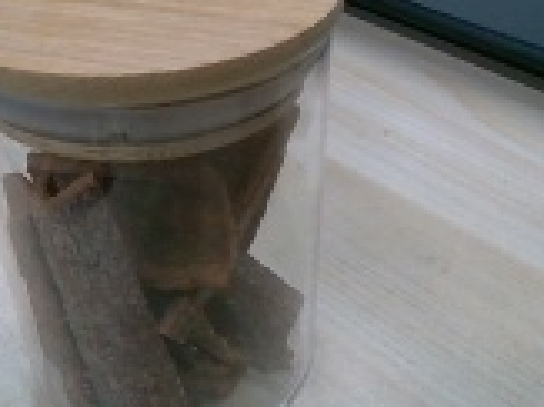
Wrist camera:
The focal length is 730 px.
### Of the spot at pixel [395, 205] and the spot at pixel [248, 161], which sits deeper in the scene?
The spot at pixel [395, 205]

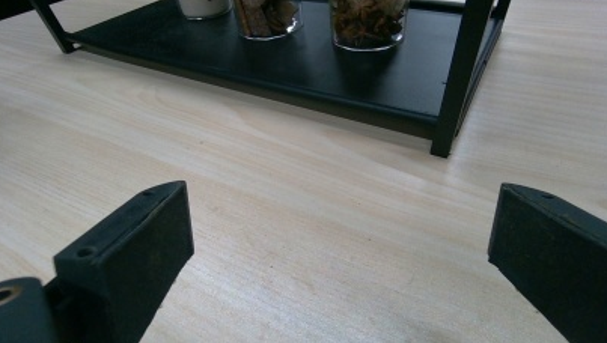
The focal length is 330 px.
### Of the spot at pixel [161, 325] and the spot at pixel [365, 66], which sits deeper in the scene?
The spot at pixel [365, 66]

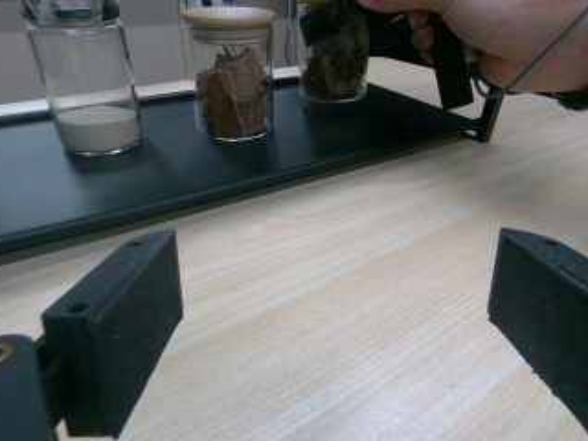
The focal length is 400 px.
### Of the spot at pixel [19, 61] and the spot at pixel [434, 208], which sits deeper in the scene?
The spot at pixel [19, 61]

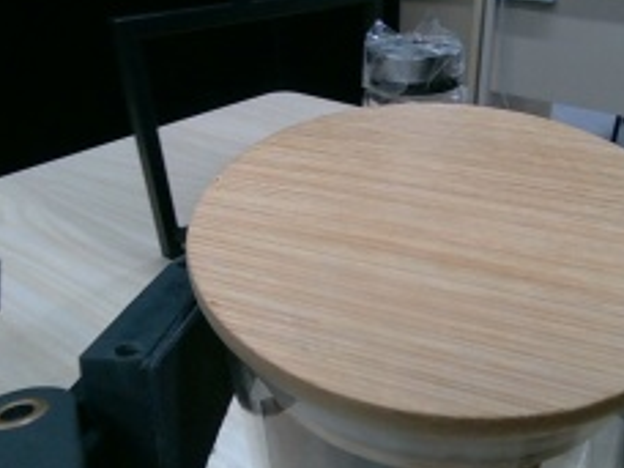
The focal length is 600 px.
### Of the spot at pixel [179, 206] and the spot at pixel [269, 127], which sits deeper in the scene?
The spot at pixel [269, 127]

